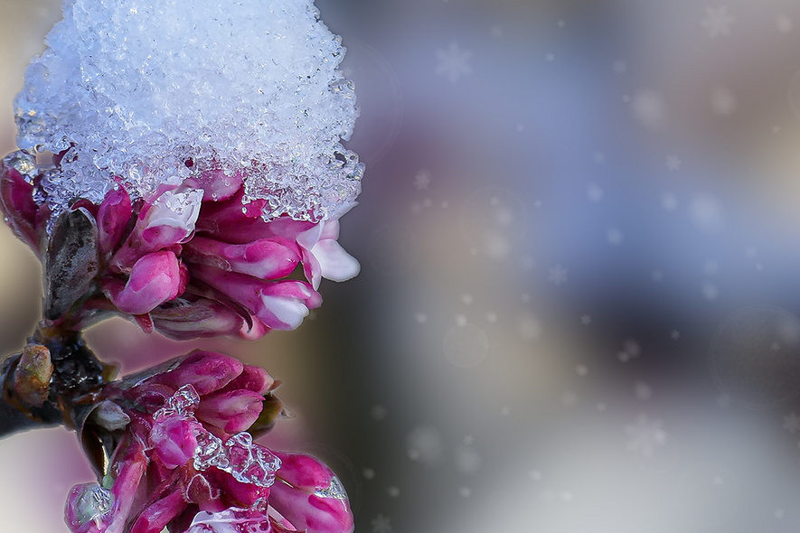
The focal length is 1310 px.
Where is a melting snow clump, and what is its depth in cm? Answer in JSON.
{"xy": [192, 85], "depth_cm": 10.6}
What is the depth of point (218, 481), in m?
0.105
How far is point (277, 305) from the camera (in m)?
0.105
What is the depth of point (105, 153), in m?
0.104
